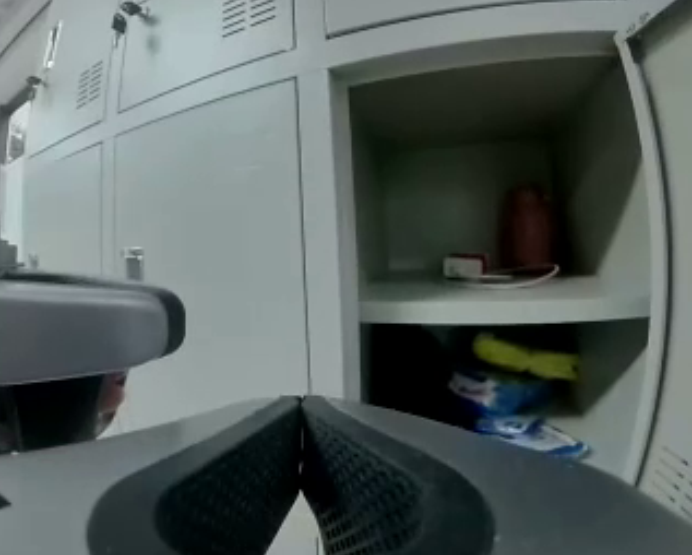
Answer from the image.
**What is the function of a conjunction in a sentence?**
A conjunction connects words, phrases or clauses.

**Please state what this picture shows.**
The picture shows a close view of pale grey metal lockers, one of which is open, with a dark gripper in the foreground.

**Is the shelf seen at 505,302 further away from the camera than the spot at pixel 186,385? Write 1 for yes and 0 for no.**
0

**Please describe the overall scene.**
A bank of pale metal lockers fills the view, and an open one on the right holds a reddish-brown cylindrical object, a small item with a white cable, and some colourful packages. Keys hang from locks on the upper doors at the left. The dark jaws of a gripper occupy the bottom of the view.

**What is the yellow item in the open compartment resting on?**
Blue and white packages

